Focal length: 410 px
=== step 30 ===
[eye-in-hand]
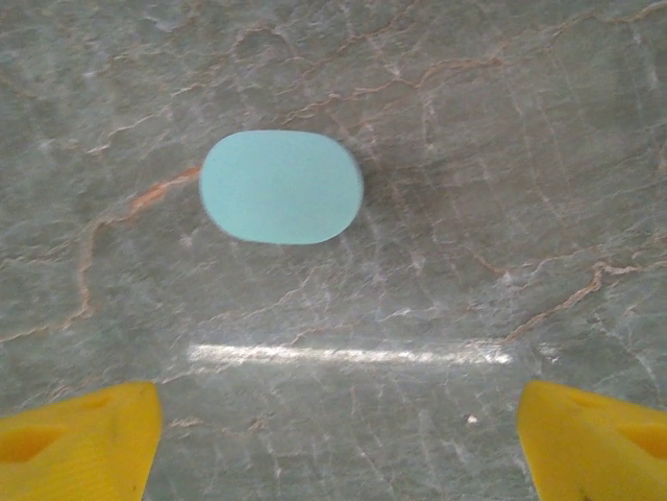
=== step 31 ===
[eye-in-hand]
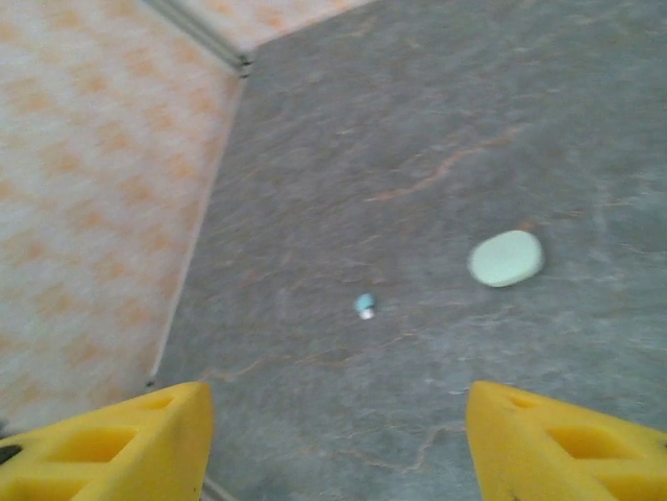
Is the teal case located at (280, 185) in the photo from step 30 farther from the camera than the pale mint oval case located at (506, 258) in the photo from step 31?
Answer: no
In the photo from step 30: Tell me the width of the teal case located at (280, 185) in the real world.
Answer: about 40 millimeters
